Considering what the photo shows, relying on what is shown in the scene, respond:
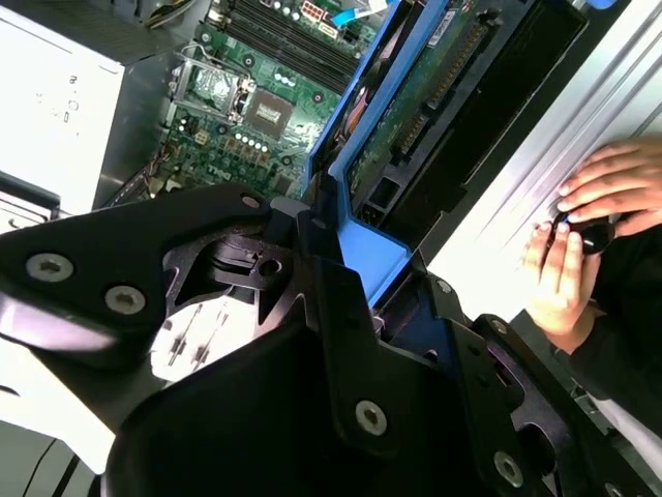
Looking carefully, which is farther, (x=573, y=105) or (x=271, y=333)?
(x=573, y=105)

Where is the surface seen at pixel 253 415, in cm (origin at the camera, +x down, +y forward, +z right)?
(2.7, 6.4, -1.2)

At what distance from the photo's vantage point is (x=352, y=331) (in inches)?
3.19

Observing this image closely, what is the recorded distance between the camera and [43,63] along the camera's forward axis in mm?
264

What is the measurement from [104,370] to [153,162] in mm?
418

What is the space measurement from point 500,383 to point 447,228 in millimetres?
232

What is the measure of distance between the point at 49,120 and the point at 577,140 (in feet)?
1.667

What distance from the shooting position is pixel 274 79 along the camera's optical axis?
0.402m

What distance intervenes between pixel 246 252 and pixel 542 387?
0.084m

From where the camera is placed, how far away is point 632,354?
0.613 metres

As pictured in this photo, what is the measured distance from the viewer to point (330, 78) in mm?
400

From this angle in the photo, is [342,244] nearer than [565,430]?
No

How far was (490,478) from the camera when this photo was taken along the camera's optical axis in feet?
0.220

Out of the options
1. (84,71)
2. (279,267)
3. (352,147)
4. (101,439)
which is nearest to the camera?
(101,439)

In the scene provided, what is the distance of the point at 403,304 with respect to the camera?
13.3 centimetres

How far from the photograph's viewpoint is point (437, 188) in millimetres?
134

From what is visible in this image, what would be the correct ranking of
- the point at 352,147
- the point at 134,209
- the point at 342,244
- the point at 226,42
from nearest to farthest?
the point at 134,209 → the point at 342,244 → the point at 352,147 → the point at 226,42

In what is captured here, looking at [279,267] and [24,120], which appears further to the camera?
[24,120]

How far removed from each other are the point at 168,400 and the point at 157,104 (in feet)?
1.238

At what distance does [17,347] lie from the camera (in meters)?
0.063

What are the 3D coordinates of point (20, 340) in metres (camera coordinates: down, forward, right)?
(0.015, 0.064, -0.049)

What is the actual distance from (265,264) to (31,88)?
266 millimetres

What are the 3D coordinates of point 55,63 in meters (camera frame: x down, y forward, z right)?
(-0.119, 0.264, -0.179)
